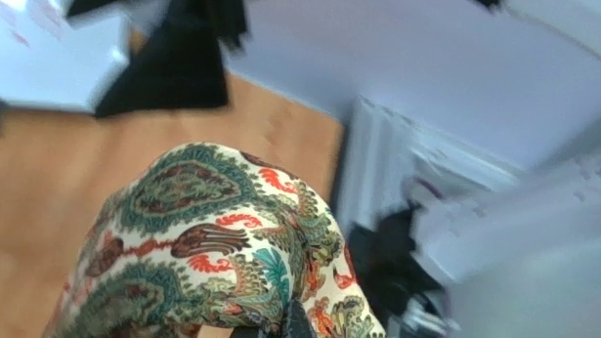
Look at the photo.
The distance between the lens and the surface at (457, 222) is 575 mm.
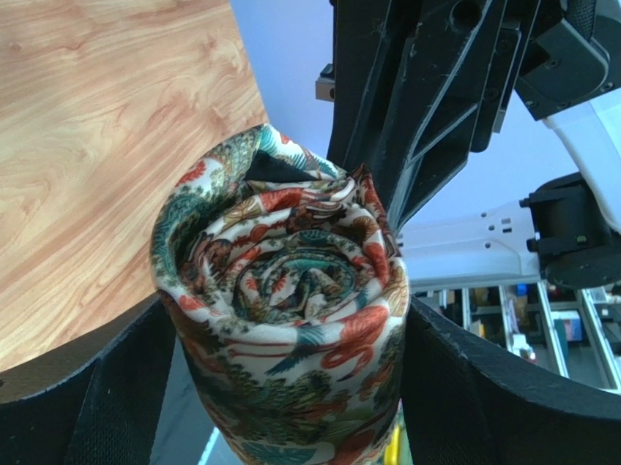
The distance between the lens and the surface at (354, 13) is 147 mm.
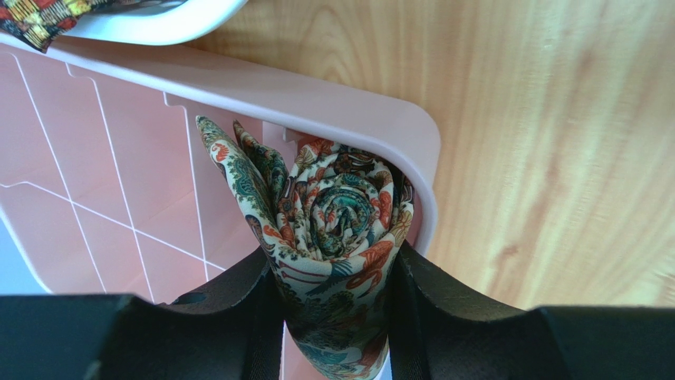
The distance between the lens and the surface at (565, 130) is 166 mm.
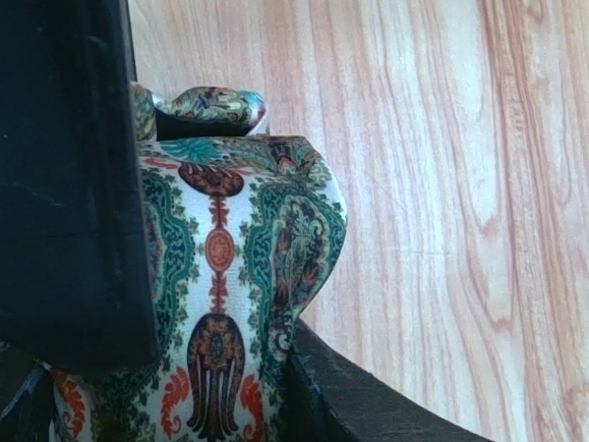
The distance between the lens and the surface at (218, 141) is 122 mm.
